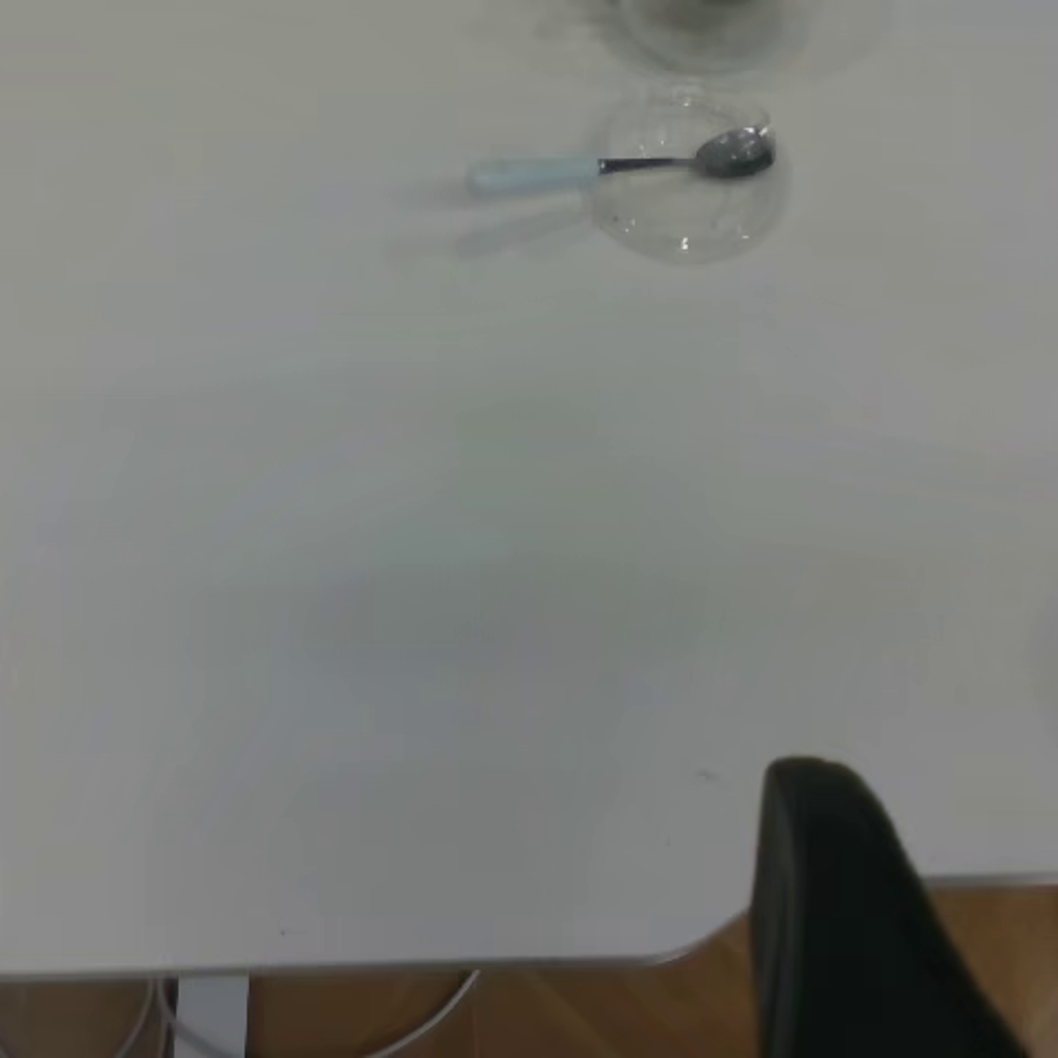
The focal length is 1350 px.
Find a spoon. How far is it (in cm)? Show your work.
Location: (735, 155)
Edges: (471, 188), (775, 148)
Span in the image = sqrt((775 - 471)^2 + (188 - 148)^2) = 307 px
Actual span ≈ 13.3 cm
Distance from the camera = focal length * actual span / span in the image = 1350 * 13.3 / 307 = 58.5 cm
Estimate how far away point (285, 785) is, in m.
0.469
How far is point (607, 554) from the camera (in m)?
0.507
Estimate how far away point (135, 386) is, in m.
0.536
